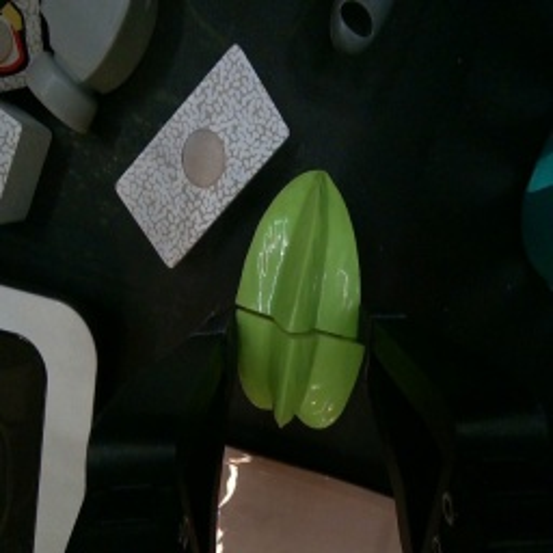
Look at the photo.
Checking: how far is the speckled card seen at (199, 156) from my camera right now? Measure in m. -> 0.150 meters
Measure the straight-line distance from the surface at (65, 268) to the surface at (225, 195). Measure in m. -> 0.092 meters
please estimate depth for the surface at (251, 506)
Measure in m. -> 0.191 meters
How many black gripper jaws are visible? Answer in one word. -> Two
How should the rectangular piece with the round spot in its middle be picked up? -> Grip it gently by its opposite long edges.
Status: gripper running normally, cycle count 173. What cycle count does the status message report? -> The reported cycle count is 173.
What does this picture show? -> A black gripper is positioned around a glossy lime-green, ridged object on a dark surface, with a speckled rectangular piece and other grey, white and teal items nearby.
